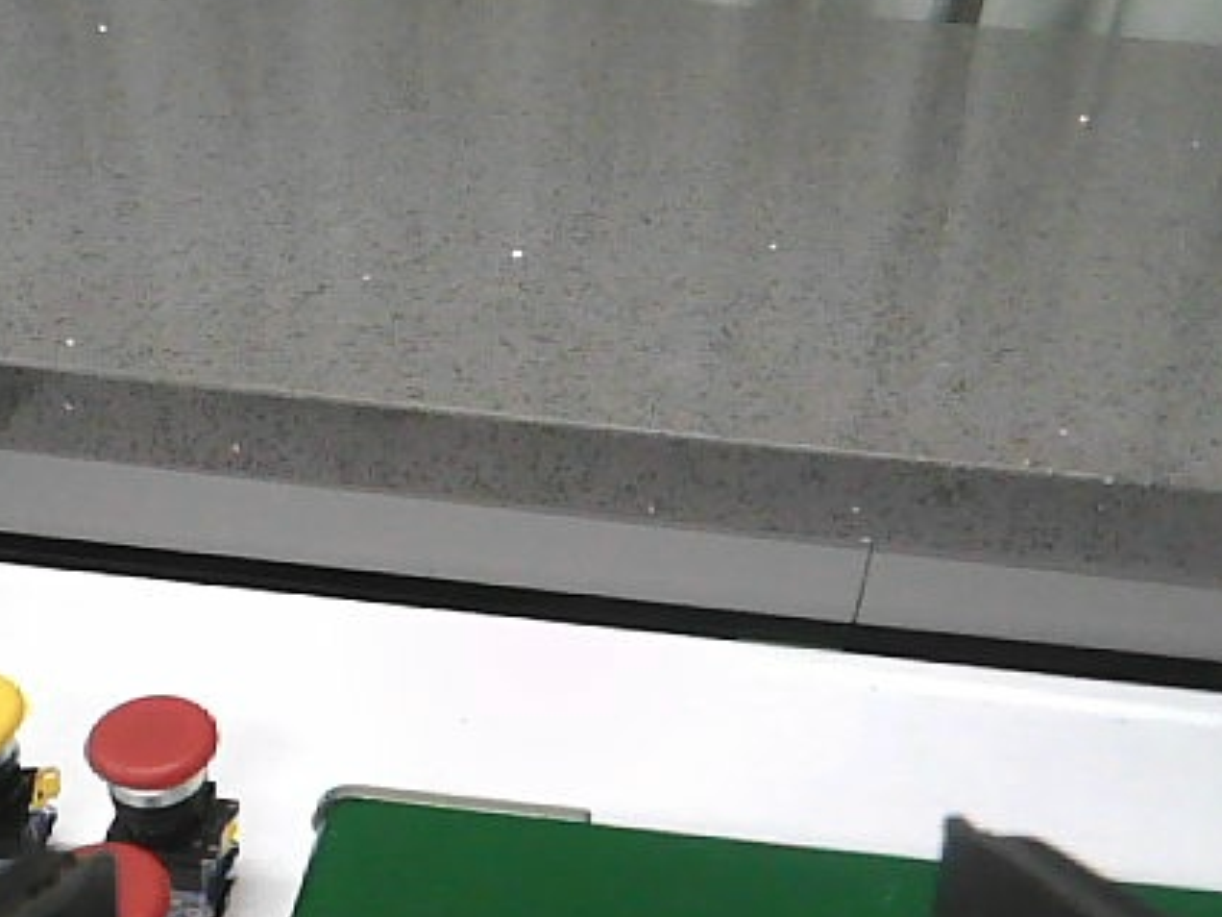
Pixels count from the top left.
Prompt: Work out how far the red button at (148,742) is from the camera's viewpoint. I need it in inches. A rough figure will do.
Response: Approx. 16 in

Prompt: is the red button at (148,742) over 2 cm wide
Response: Yes

